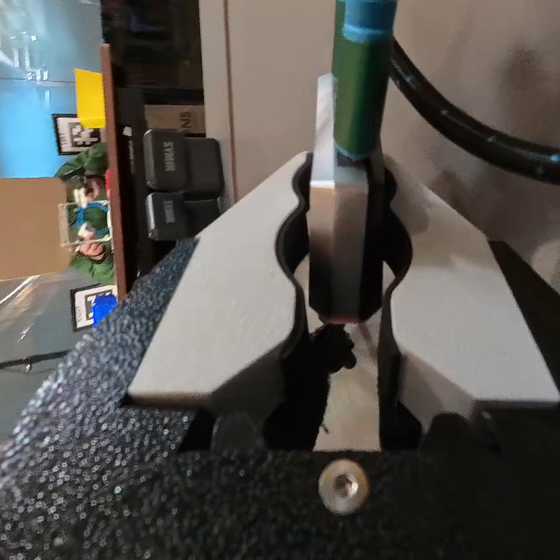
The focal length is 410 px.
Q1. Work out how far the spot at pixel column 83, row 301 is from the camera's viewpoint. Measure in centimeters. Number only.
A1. 263.9

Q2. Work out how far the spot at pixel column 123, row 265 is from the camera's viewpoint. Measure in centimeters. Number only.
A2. 164.2

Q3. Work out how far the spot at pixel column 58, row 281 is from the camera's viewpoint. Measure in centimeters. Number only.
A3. 376.4

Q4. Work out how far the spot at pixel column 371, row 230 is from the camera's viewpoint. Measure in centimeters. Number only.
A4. 9.3

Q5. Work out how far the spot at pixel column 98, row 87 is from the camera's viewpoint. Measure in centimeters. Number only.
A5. 175.5

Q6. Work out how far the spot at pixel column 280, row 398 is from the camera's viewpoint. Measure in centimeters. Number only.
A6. 8.2

